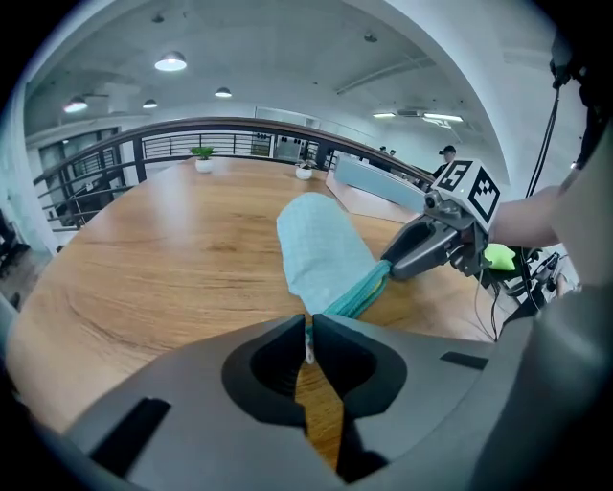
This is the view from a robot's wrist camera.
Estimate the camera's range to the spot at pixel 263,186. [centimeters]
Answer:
39.2 centimeters
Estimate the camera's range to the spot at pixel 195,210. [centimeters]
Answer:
23.1 centimeters
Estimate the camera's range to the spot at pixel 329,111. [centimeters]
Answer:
438.8 centimeters
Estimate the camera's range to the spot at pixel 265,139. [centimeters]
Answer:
516.9 centimeters
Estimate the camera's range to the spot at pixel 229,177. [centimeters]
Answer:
39.9 centimeters
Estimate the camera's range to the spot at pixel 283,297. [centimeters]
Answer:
14.7 centimeters
